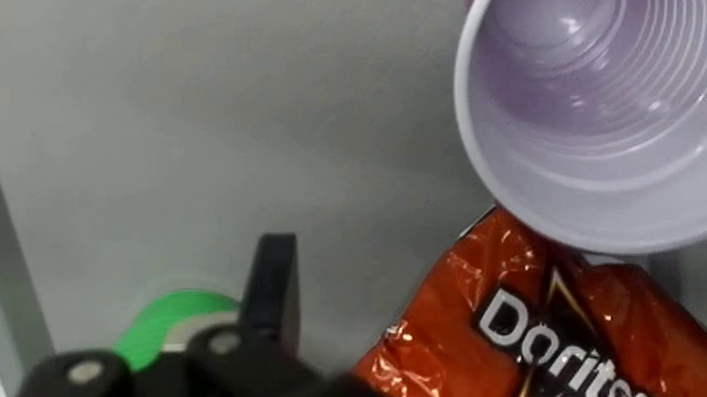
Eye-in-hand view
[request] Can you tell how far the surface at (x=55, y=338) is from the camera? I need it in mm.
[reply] 356
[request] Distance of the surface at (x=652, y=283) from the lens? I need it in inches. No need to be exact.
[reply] 12
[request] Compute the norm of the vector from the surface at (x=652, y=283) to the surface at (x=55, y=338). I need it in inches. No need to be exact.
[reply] 10
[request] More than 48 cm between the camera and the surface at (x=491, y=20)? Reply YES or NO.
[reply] NO.
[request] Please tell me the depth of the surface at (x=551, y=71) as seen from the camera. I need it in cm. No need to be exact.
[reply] 29
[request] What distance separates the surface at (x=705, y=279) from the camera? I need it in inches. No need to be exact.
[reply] 13
